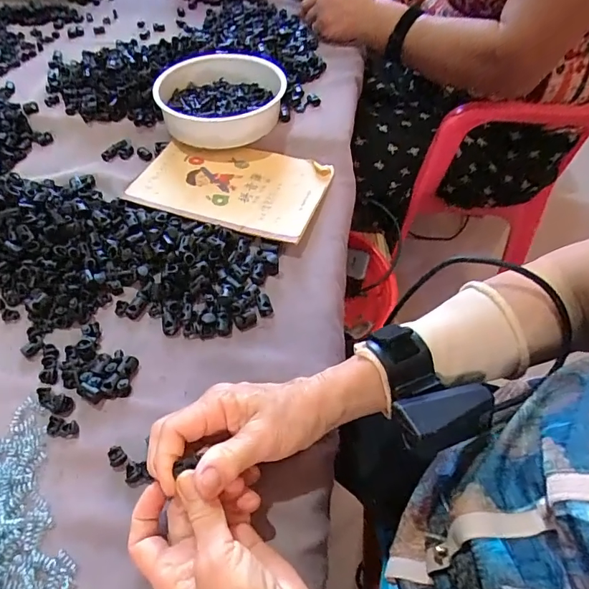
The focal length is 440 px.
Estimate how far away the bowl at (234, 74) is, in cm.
58.2
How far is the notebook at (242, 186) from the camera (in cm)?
51.5
